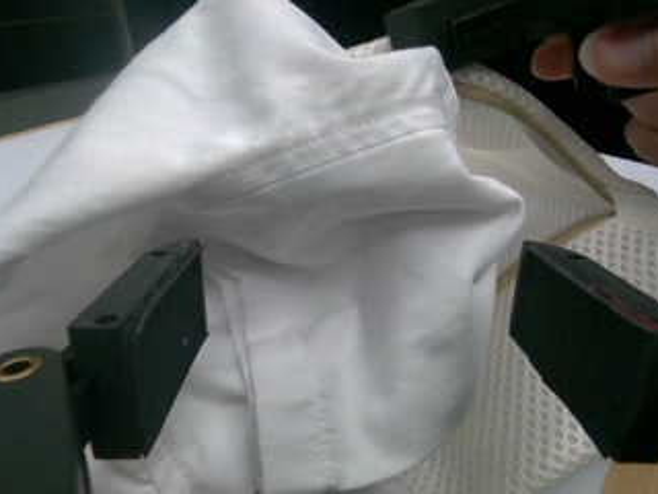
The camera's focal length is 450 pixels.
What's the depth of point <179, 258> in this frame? 92 mm.
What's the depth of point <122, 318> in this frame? 68 mm.
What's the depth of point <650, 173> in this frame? 383 mm.
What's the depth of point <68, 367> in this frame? 67 mm.
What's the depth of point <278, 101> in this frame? 105 mm.
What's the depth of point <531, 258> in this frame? 97 mm.
